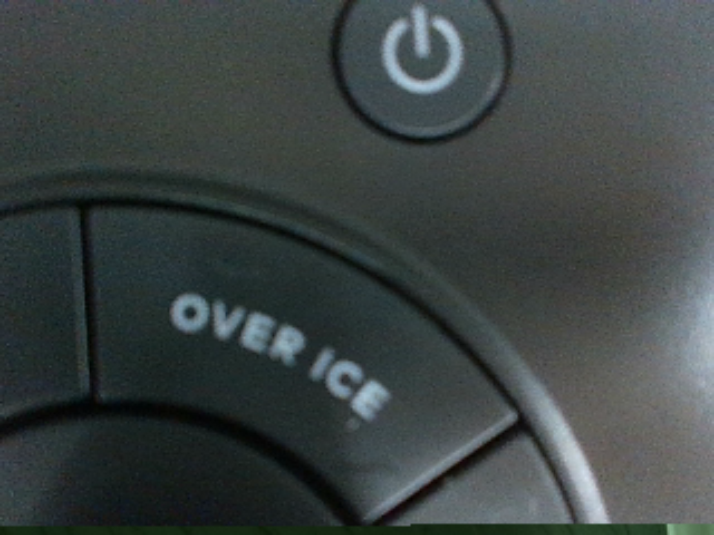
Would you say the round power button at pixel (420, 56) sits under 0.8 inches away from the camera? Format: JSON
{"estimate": false}
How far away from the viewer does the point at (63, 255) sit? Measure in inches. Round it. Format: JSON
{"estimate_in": 2}
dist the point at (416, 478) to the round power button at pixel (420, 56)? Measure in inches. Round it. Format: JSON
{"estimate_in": 1}
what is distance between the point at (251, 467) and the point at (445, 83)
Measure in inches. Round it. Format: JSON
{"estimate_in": 1}
